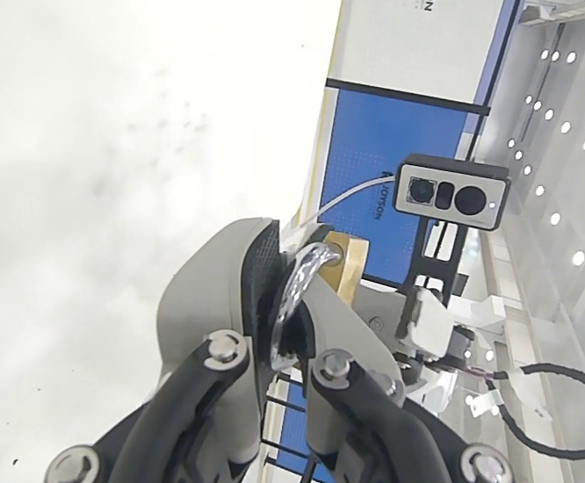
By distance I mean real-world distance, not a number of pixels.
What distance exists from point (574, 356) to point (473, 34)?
4767 millimetres

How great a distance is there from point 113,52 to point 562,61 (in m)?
8.029

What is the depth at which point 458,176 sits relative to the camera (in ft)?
0.832

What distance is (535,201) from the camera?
6.847 m

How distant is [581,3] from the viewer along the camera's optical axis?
549.6 centimetres

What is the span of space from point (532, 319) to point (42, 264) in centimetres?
708.9

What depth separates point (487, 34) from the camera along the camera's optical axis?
8.471 feet

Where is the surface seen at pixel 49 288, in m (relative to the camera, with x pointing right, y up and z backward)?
(-0.129, -0.025, -0.218)

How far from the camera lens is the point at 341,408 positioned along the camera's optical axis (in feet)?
0.276

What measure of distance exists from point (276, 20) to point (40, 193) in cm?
29.4

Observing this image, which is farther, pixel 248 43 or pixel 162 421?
pixel 248 43

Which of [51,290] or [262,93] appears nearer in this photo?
[51,290]

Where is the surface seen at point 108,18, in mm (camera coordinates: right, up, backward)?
(-89, 108, -204)

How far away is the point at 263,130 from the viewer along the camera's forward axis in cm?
45.3

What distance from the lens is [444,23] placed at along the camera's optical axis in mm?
2644

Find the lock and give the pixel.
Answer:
(350, 265)

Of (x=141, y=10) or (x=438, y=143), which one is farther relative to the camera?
(x=438, y=143)

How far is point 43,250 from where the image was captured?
0.206 meters
